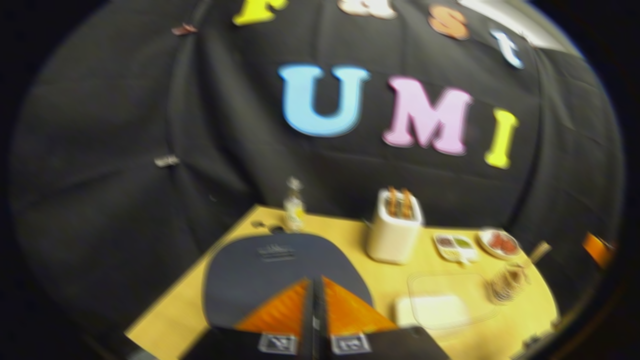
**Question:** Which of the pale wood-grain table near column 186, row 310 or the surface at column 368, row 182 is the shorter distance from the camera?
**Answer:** pale wood-grain table near column 186, row 310

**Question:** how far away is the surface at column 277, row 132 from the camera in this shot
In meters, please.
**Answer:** 0.749

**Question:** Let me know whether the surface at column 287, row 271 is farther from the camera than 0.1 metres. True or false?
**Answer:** True.

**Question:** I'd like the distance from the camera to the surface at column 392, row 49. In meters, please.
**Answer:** 0.606

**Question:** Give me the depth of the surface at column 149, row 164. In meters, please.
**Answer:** 0.609

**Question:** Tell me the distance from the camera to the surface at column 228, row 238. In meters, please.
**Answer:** 0.579

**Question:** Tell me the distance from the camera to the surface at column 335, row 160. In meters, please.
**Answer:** 0.754

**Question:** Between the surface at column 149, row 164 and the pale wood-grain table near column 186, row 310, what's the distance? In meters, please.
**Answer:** 0.639

